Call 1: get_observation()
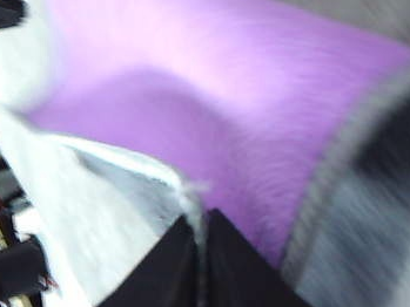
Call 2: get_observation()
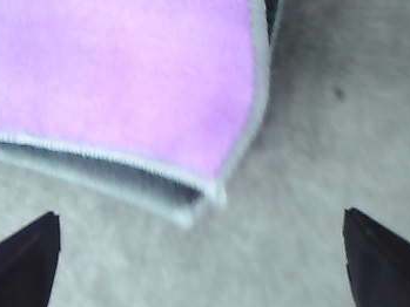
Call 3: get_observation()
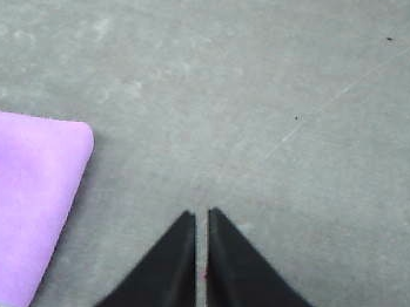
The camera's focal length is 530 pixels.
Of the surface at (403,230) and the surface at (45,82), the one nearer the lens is the surface at (403,230).
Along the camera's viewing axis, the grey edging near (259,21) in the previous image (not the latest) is 18 centimeters out.
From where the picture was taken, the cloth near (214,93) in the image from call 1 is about 16 centimeters away.
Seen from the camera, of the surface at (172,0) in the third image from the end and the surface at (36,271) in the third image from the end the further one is the surface at (36,271) in the third image from the end.
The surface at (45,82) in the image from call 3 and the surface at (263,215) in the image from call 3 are 21 centimeters apart.
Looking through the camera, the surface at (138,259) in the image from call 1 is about 36 centimeters away.
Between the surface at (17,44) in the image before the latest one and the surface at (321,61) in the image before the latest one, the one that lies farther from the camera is the surface at (17,44) in the image before the latest one.
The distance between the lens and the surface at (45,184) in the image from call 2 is 27 centimeters.
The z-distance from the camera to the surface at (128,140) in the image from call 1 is 18 centimeters.
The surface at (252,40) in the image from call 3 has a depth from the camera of 46 centimeters.
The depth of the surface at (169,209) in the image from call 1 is 14 centimeters.
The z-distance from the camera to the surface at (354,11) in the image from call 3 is 47 centimeters.
